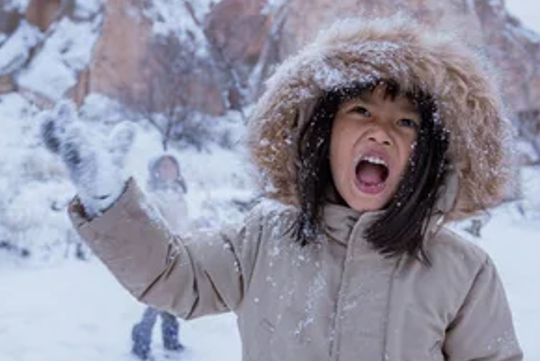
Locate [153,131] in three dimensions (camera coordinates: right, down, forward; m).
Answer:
(-4.39, -1.89, 18.74)

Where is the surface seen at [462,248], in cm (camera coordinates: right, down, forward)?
(54, 19, 126)

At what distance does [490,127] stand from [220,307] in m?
0.97

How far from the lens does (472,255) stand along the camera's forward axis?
1265 mm

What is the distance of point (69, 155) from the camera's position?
1.19 m

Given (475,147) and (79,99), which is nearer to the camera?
(475,147)

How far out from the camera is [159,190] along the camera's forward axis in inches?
162

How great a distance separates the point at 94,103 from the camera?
20989 millimetres

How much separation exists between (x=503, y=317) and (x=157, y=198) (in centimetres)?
319

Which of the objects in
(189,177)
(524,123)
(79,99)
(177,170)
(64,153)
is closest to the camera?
(64,153)

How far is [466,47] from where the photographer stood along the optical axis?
1.51 meters

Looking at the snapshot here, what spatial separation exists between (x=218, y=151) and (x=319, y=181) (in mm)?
17393

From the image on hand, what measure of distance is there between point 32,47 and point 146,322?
24161 mm

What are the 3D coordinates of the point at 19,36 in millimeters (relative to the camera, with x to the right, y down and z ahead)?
(-12183, -7091, 24597)

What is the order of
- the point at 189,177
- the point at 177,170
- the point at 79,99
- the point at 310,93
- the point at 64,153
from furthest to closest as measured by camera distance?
the point at 79,99, the point at 189,177, the point at 177,170, the point at 310,93, the point at 64,153

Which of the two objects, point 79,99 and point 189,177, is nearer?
point 189,177

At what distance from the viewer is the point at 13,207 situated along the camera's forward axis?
8.10m

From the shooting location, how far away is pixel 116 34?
2271 cm

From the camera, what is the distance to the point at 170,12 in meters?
25.7

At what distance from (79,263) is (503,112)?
19.0 feet

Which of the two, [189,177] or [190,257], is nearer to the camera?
[190,257]

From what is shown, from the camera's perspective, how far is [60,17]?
2436 cm

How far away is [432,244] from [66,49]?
24863mm
